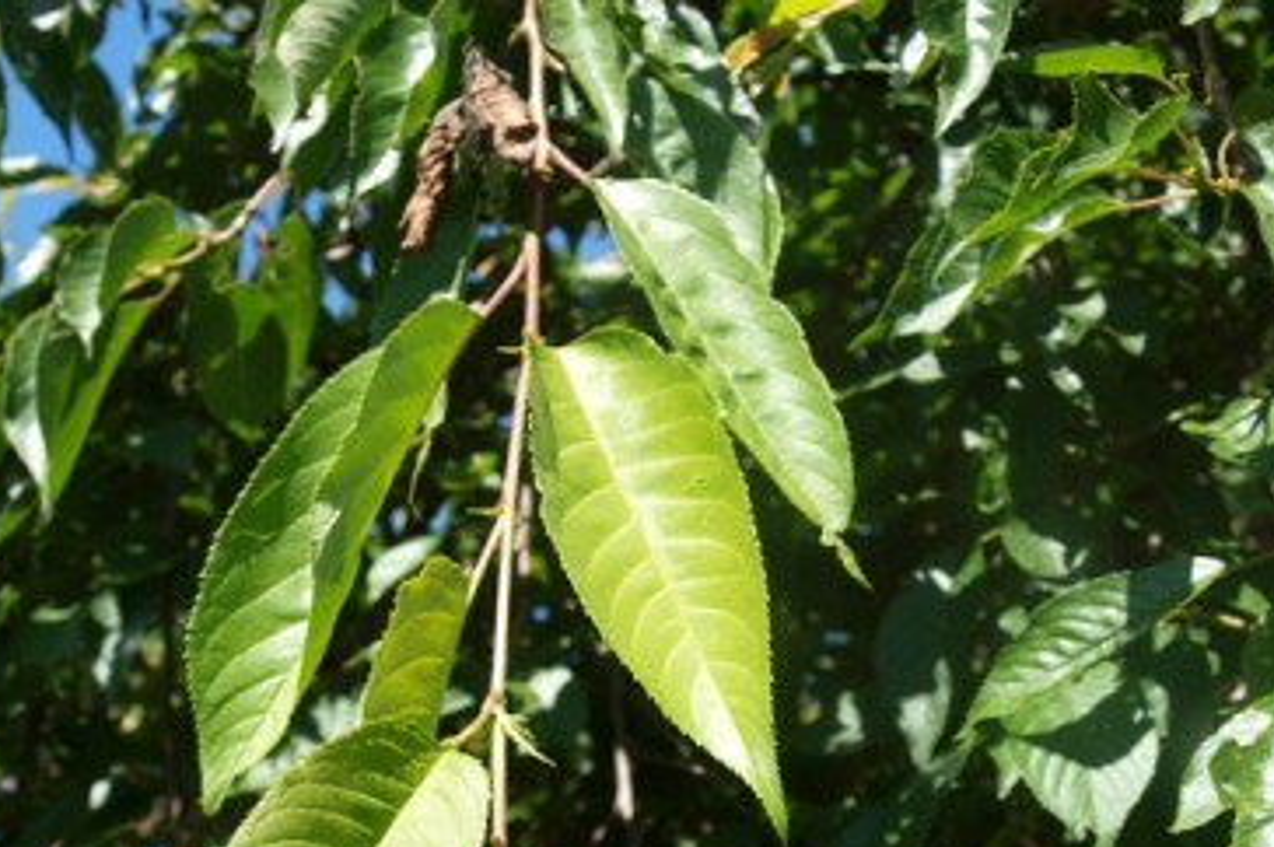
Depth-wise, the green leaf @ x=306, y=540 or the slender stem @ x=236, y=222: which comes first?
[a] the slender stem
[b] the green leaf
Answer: b
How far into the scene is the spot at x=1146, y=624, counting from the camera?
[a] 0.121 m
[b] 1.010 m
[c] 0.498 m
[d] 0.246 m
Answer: c
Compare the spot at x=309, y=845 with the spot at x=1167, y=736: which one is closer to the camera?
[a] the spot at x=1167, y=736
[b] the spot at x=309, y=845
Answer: b
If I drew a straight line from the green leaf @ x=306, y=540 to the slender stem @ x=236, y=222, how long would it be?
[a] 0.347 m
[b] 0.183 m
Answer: b
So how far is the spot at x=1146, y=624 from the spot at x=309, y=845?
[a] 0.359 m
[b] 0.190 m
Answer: b
